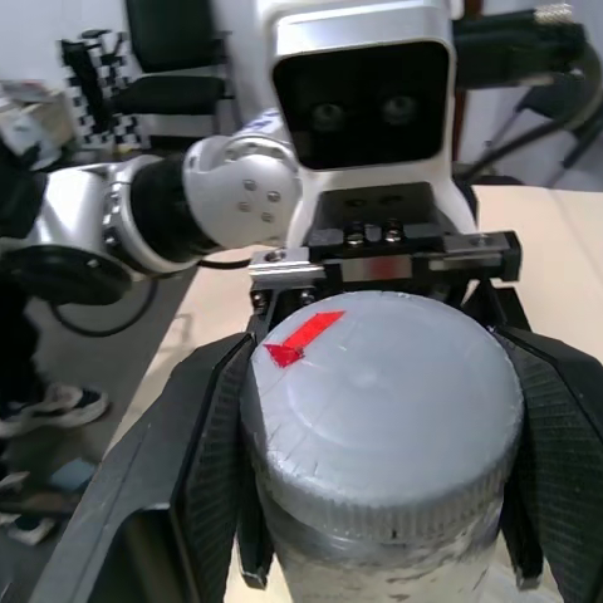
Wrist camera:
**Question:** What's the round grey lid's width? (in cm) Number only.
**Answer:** 4.2

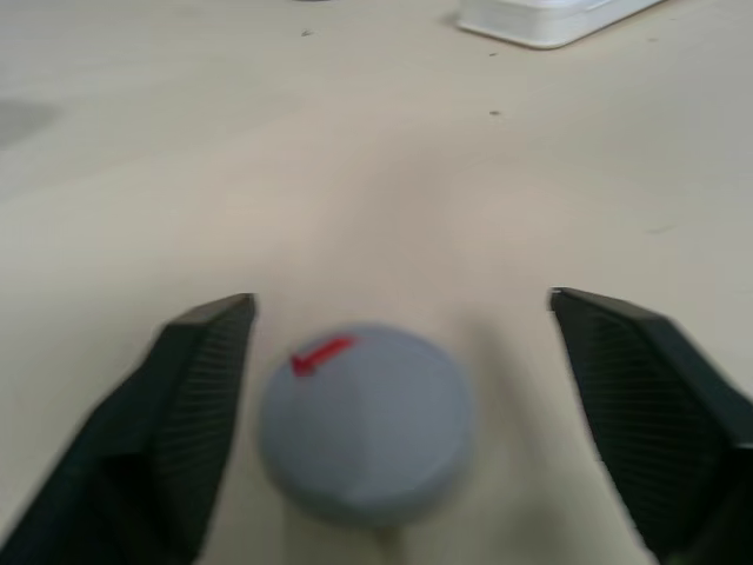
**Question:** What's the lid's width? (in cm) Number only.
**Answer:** 4.4

